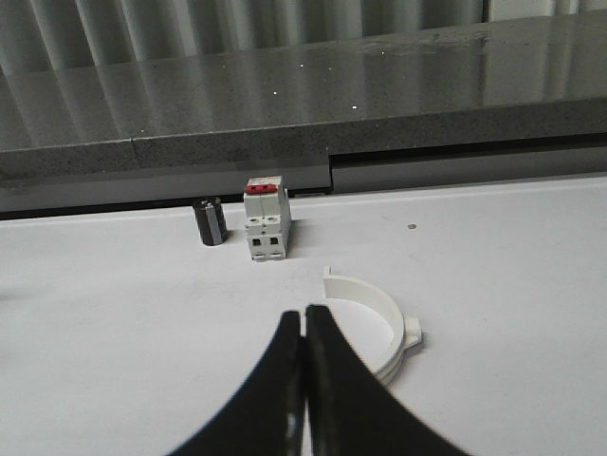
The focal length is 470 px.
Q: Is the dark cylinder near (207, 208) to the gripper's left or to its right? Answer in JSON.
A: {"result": "left"}
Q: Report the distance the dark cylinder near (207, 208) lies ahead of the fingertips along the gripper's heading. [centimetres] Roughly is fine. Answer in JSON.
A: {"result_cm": 36}
